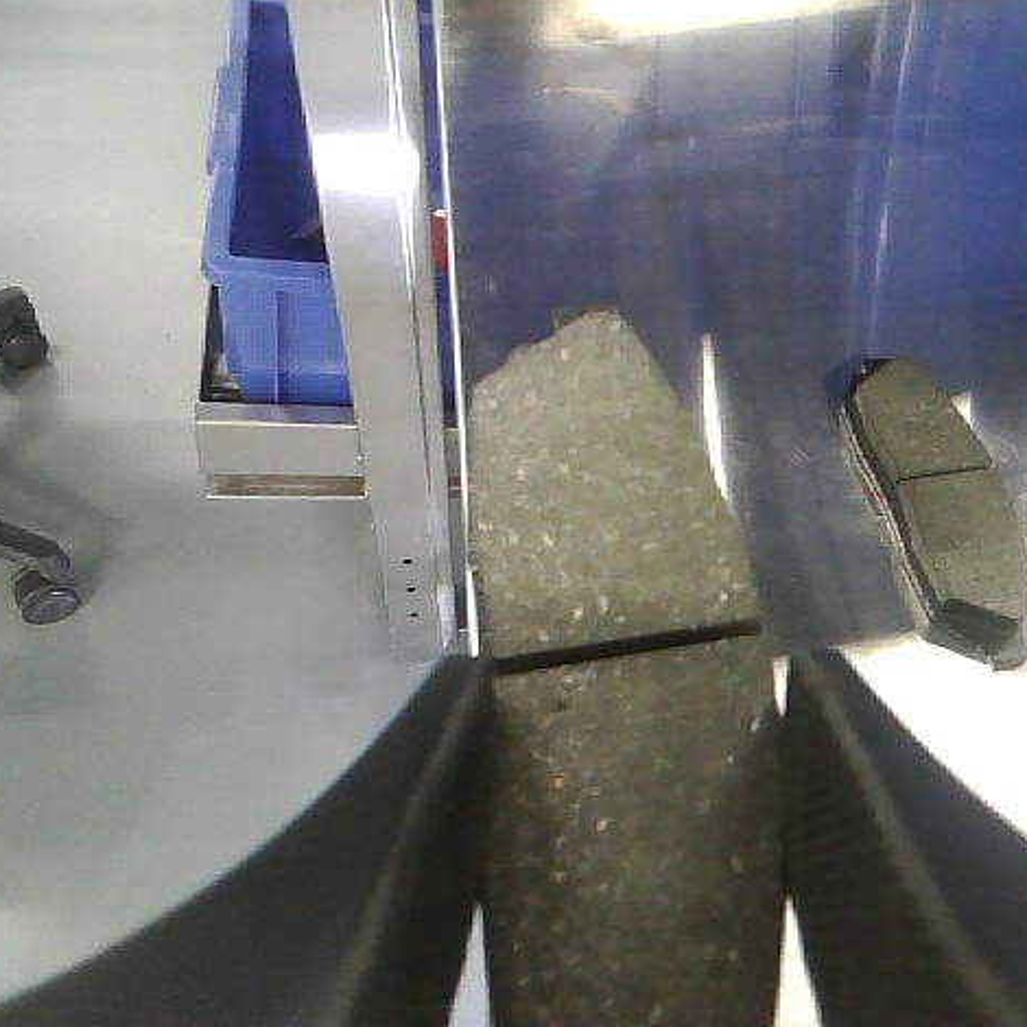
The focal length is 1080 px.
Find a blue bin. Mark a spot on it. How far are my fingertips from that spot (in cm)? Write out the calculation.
Where the fingertips would meet: at (644, 723), depth ≈ 12.0 cm
Blue bin: at (307, 359), depth ≈ 85.4 cm
Ahead = object depth - fingertip depth = 85.4 - 12.0 = 73.4 cm
Right of the fingertips ≈ -26.5 cm
Down from the fingertips ≈ -10.5 cm
Straight-line distance = sqrt(ahead^2 + right^2 + down^2) = sqrt(73.4^2 + (-26.5)^2 + (-10.5)^2) = 78.7 cm
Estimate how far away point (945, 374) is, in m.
0.380
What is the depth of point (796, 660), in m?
0.121
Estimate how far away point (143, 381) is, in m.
1.254
